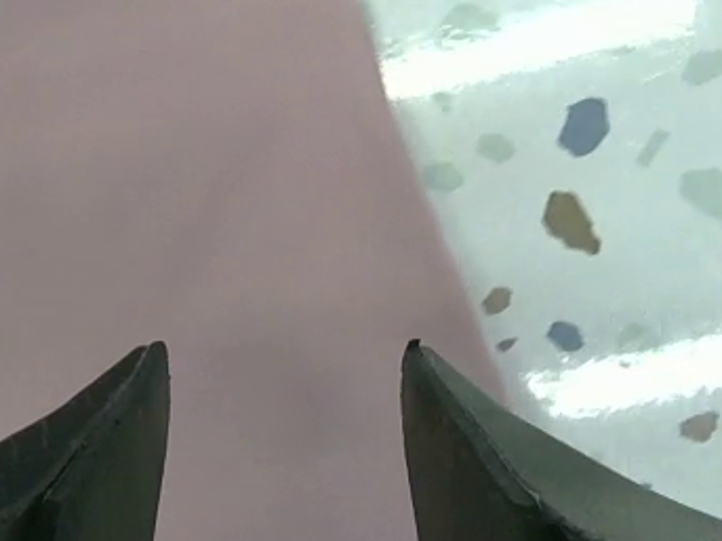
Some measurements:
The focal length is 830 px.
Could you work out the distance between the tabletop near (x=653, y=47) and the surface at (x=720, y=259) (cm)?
5.9

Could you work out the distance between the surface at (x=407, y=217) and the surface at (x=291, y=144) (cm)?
3.9

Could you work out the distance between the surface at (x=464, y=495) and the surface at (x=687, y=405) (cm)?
15.0

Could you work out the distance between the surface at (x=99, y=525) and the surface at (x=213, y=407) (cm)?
14.9

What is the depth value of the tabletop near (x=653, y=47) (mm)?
224

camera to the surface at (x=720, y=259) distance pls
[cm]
22.7

